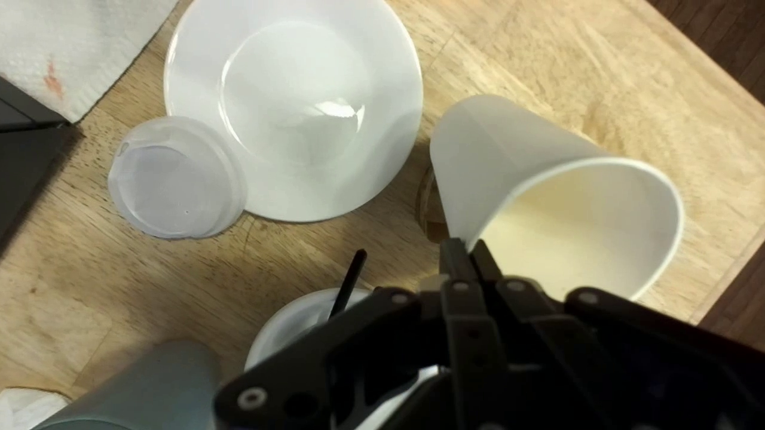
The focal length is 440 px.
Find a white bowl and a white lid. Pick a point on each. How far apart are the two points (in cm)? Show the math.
White bowl: at (293, 70), depth ≈ 30.4 cm
White lid: at (176, 175), depth ≈ 28.3 cm
Difference across the image ≈ 10.3 cm
Depth difference = 30.4 - 28.3 = 2.1 cm
Distance = sqrt(difference across the image^2 + depth difference^2) = sqrt(10.3^2 + 2.1^2) = 10.5 cm
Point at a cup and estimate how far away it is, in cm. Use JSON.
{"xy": [572, 209], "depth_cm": 22.2}
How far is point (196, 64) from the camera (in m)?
0.293
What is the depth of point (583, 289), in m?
0.125
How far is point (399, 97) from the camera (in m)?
0.308
